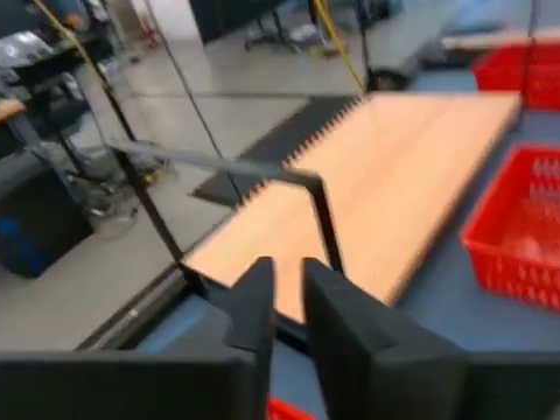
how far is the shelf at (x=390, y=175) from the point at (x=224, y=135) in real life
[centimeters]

approx 254.6 cm

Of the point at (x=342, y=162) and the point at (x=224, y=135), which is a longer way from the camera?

The point at (x=224, y=135) is the more distant one.

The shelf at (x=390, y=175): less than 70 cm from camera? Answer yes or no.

yes

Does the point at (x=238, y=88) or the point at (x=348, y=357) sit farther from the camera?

The farther one is the point at (x=238, y=88).

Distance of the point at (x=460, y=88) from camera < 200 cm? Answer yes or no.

yes

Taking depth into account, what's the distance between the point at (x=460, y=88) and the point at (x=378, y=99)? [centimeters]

~15.0 cm

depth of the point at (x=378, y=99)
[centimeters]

Roughly 57.3 cm.

